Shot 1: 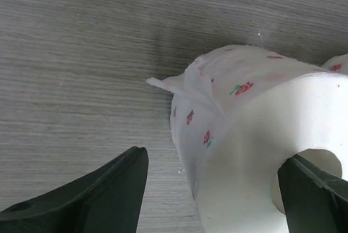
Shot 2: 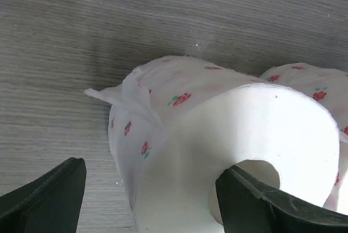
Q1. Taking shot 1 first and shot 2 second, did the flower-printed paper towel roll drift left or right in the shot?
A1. left

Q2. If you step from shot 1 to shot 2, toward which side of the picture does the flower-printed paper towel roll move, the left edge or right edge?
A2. left edge

